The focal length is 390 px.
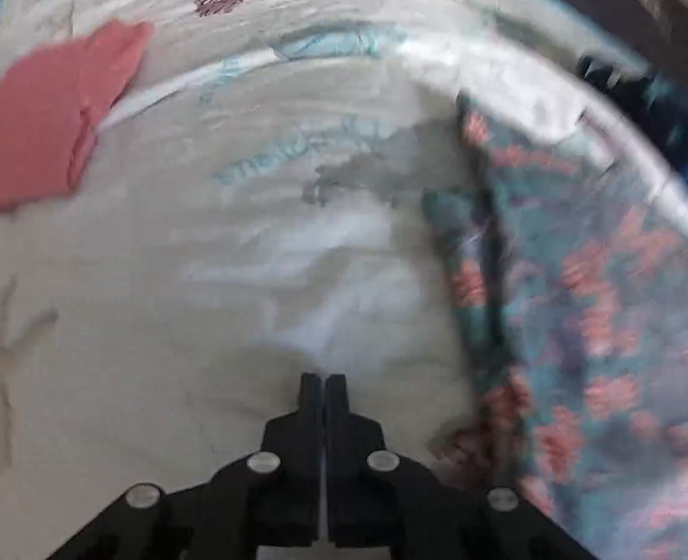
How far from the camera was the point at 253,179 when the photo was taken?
0.179 meters

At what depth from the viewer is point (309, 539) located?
6.3 centimetres

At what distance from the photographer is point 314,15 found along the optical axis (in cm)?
30.9

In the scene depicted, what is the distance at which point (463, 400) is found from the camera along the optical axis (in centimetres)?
12.3

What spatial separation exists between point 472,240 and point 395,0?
36.3 cm

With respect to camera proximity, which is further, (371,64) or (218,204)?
(371,64)

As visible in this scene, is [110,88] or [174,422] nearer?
[174,422]

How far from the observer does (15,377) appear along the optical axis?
13.6cm

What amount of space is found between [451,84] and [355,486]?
26.7cm

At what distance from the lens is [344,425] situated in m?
0.093

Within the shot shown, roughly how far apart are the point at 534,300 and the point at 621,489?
10.0 centimetres

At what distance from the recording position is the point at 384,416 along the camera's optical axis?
0.121 metres

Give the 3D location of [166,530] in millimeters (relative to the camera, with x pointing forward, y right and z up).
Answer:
(57, -34, -49)

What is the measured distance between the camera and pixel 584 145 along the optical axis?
28.0cm

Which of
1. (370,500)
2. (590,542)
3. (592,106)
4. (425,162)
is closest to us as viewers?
(370,500)

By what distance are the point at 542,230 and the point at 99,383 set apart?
0.716ft

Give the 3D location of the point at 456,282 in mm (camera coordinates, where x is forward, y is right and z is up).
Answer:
(146, 44, -1)

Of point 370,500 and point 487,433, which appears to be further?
point 487,433

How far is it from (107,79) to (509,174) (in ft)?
1.044

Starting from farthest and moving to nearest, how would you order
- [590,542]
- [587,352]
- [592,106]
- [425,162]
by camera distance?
[592,106]
[425,162]
[587,352]
[590,542]

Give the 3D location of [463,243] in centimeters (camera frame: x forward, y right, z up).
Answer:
(15.4, 5.0, 1.5)

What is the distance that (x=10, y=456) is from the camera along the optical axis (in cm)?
11.2

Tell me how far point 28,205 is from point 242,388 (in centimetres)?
22.1
